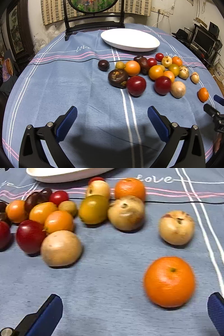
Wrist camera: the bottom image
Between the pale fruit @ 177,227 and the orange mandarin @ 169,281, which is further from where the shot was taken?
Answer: the pale fruit
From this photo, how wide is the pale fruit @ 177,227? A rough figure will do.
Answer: 0.04 metres
